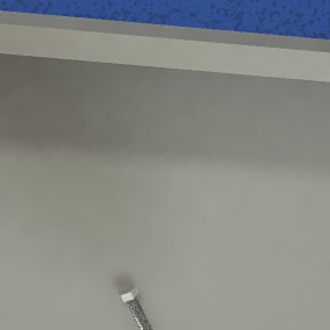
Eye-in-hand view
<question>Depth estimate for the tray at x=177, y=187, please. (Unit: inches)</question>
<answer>I'd estimate 7.4 inches.</answer>
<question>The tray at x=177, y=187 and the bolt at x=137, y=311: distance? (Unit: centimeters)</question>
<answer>That's roughly 4.6 centimeters.</answer>
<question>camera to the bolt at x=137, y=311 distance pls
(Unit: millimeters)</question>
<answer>The camera is 196 millimeters from the bolt at x=137, y=311.</answer>
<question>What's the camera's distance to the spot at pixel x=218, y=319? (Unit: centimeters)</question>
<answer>Estimated at 20.2 centimeters.</answer>
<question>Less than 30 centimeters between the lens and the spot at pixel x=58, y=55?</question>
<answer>Yes</answer>
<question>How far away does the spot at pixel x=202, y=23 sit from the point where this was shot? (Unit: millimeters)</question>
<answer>About 174 millimeters from the camera.</answer>
